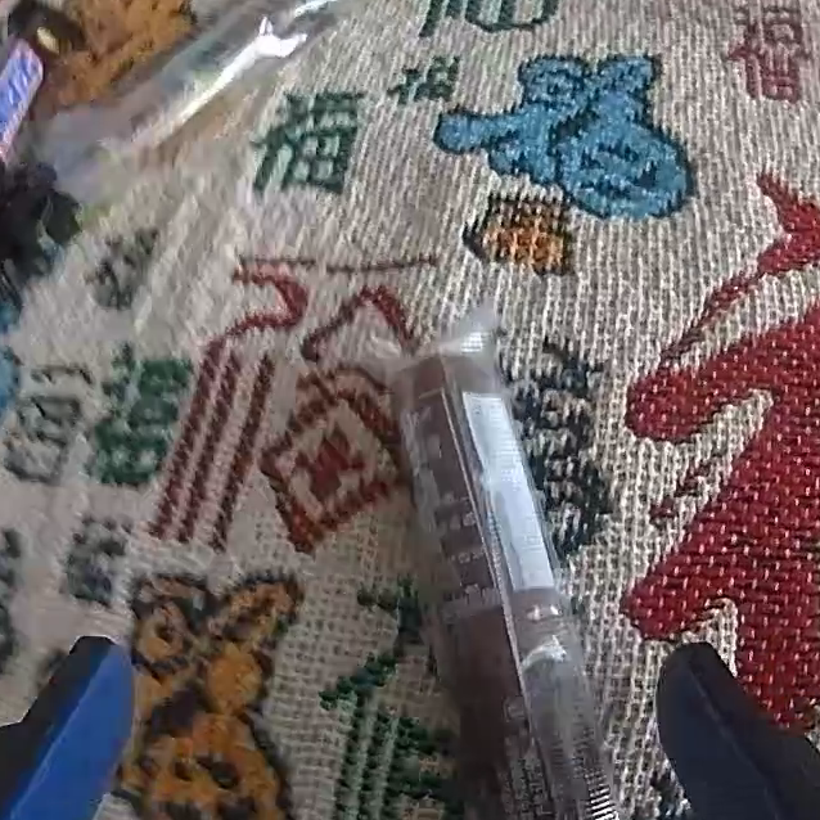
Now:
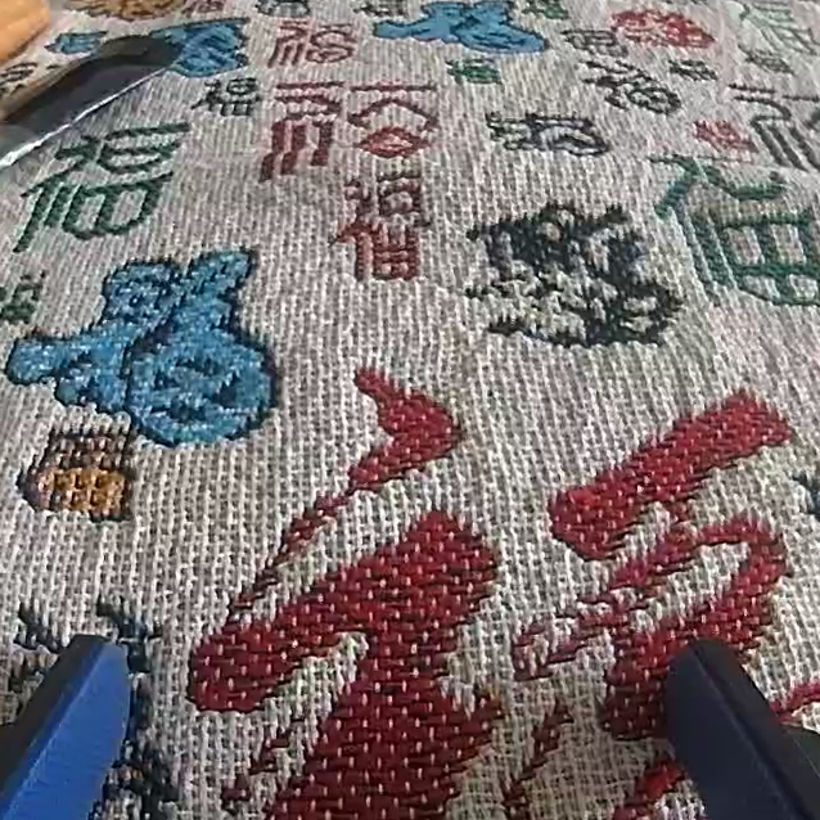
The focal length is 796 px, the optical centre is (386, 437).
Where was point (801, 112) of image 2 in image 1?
out of view
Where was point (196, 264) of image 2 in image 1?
[604, 64]
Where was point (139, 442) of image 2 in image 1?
[573, 212]
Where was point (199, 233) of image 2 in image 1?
[604, 36]
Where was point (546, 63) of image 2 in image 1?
out of view
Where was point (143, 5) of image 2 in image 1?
out of view
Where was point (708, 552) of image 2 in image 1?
out of view
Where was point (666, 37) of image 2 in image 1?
out of view
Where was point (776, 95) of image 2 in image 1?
out of view
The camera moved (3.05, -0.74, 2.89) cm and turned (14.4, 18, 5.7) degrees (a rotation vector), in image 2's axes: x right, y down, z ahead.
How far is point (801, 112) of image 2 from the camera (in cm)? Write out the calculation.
Same point in image 1: out of view, so can't triangulate
Depth ≈ 22.8 cm
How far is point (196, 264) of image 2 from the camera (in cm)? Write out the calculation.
Same point in image 1: (604, 64)
Lens distortion: too large to triangulate
Depth ≈ 17.7 cm
